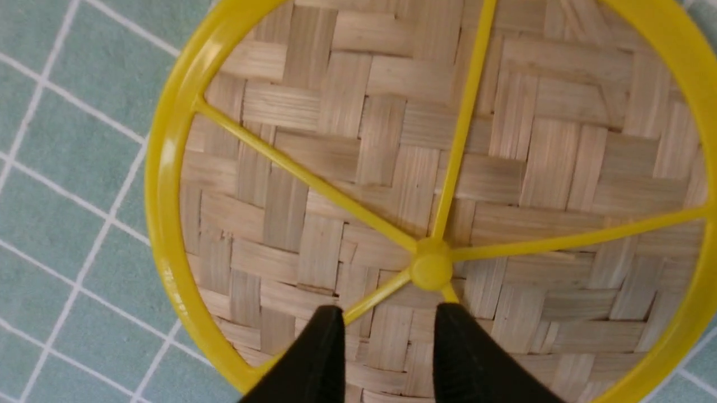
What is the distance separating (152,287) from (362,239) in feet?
0.374

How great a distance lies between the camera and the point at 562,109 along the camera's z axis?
14.9cm

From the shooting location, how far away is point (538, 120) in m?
0.149

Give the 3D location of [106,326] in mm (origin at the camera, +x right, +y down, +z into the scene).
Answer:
(-124, 54, 240)

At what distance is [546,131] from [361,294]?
8.3 cm

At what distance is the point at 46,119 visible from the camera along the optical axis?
0.211 m

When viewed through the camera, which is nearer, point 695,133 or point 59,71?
point 695,133

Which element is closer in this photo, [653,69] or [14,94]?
[653,69]

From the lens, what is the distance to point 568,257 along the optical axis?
0.168 metres

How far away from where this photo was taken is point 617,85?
0.151m

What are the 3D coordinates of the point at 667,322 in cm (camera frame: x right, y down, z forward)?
(10.4, 3.9, 17.7)

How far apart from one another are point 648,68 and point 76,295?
248 millimetres

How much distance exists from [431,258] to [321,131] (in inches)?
2.16

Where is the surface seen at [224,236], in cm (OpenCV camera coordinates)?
(-5.4, 1.0, 19.1)

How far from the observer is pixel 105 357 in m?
0.246

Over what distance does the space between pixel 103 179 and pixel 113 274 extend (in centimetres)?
4.5

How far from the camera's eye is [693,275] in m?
0.171

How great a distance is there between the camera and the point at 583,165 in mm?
155

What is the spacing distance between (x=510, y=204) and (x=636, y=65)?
0.054 meters

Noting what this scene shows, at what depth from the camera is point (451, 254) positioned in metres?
0.167

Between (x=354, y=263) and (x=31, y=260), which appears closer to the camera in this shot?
(x=354, y=263)
